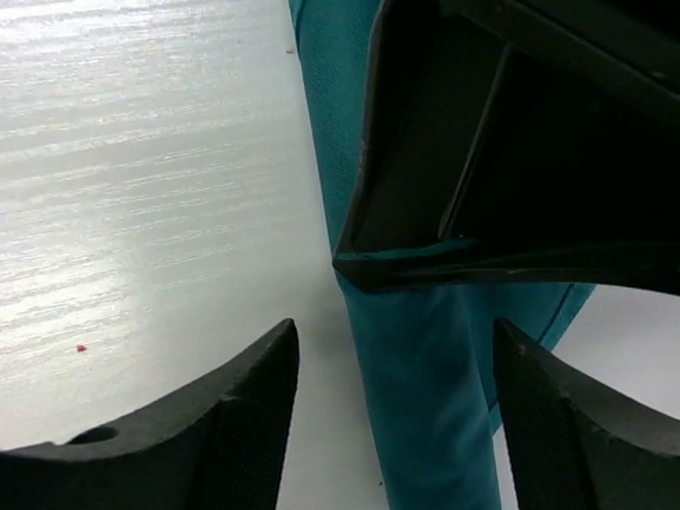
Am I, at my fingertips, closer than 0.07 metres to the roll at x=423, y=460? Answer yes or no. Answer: yes
